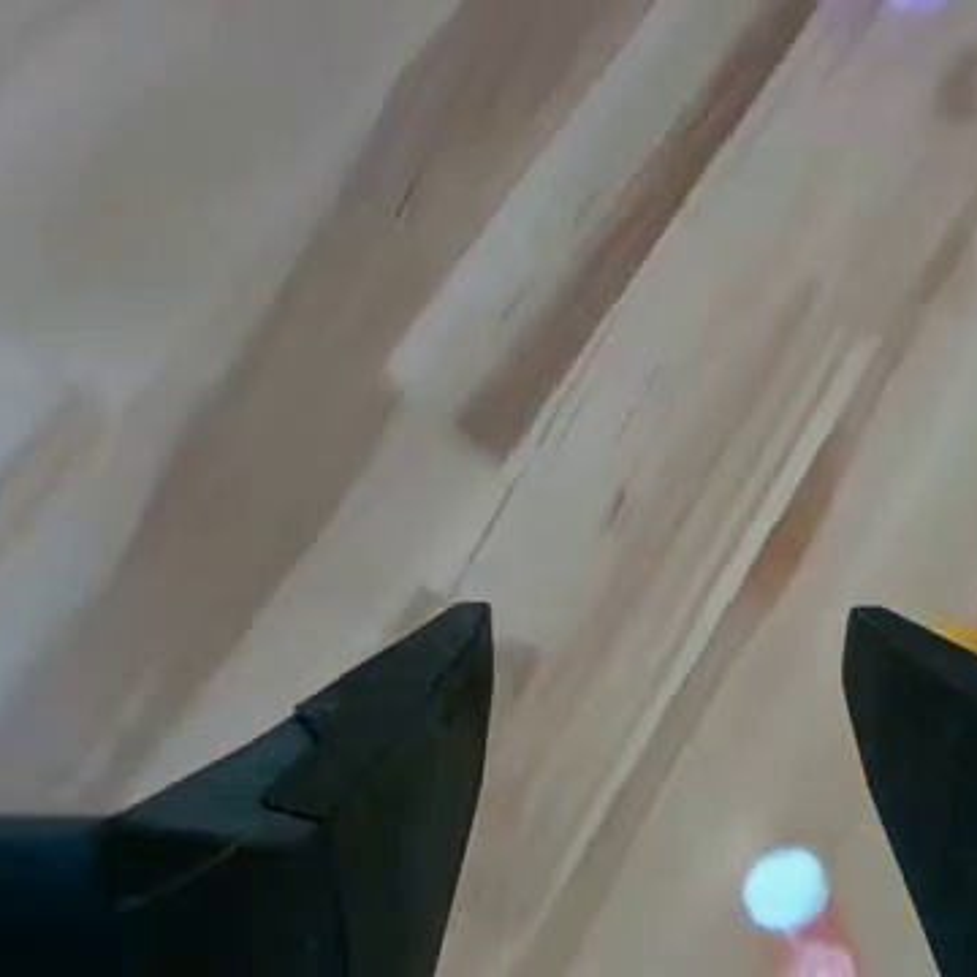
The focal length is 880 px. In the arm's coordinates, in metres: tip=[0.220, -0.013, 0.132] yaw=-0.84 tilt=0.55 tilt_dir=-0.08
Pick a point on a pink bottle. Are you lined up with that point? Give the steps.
Pink bottle: pixel (791, 907)
Where the gripper would land: (425, 575)
Gap right in the image ≈ 0.125 m
Gap up in the image ≈ -0.117 m
Image right, in the arm's axes = (cos(yaw), sin(yaw)) = (cos(-0.84), sin(-0.84)) = (0.667, -0.745)
Image up, in the arm's axes = (-sin(yaw), cos(yaw)) = (0.745, 0.667)
Move = gap right · image right + gap up · image up = 0.125 · (0.667, -0.745) + (-0.117) · (0.745, 0.667) = (-0.004, -0.171) m
Goal = tip + move = (0.220, -0.013) + (-0.004, -0.171) = (0.216, -0.184) m
Distance to move = √((-0.004)² + (-0.171)²) = 0.171 m
Lined up (within 0.02 m)? 0.171 ≥ 0.02, so no
